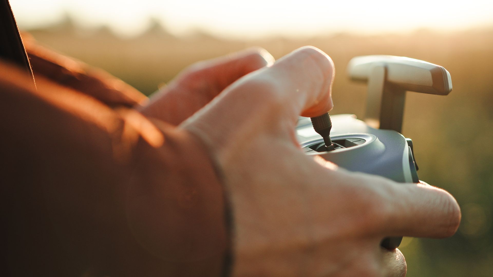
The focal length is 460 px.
- What would you say the width of the black control stick at (324, 129) is? In m, please. Roughly is fine. Leave out the unit.
= 0.01
- What does the black control stick at (324, 129) measure lengthwise? In m, please. Roughly is fine. Leave out the unit.
= 0.02
